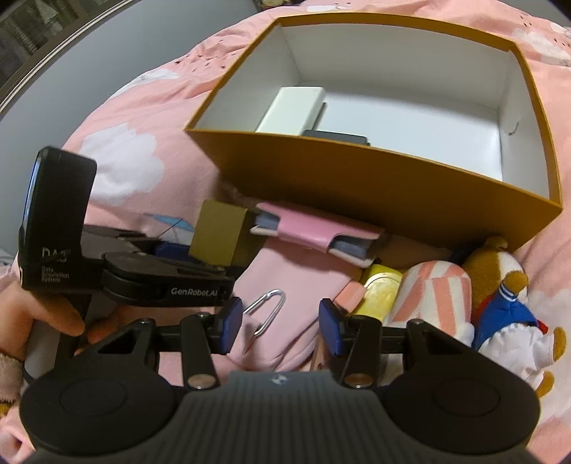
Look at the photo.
Any idea how far point (241, 420) is from point (233, 51)?
A. 13 centimetres B. 29 centimetres C. 63 centimetres
Answer: C
Is point (126, 166) more than 10 centimetres from where the picture was taken?
A. No B. Yes
Answer: B
Is point (241, 420) nearer the camera than point (418, 232) is?
A. Yes B. No
Answer: A
How far does point (233, 51) lie from the point of view of this shot?
A. 48 centimetres B. 24 centimetres
Answer: A
How much farther away does point (292, 328) sit than point (201, 408)?
A. 32 centimetres B. 15 centimetres
Answer: B
